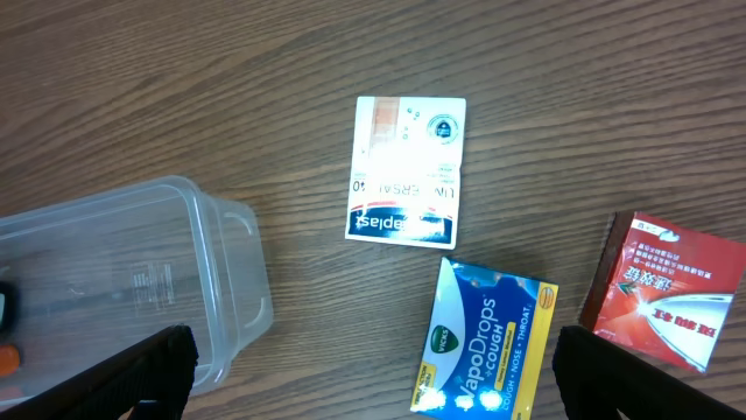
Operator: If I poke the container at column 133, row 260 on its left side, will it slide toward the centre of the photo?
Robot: Yes
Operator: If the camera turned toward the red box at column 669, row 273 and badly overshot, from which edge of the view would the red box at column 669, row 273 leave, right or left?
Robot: Left
